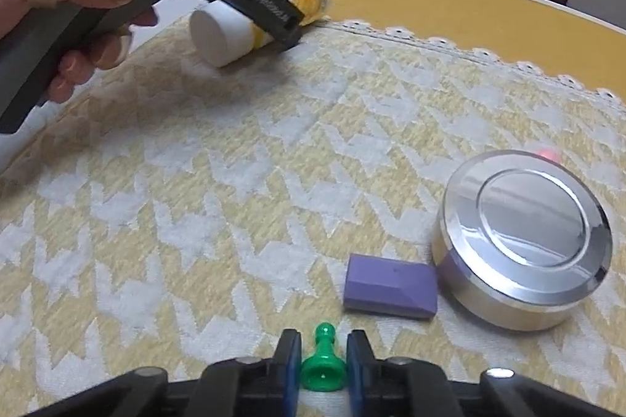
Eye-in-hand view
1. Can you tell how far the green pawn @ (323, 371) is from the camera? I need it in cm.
14.9 centimeters or so.
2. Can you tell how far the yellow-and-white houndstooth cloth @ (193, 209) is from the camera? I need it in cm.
21.5 centimeters or so.
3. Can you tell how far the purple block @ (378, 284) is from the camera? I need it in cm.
17.5 centimeters or so.
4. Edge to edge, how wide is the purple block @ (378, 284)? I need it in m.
My estimate is 0.022 meters.
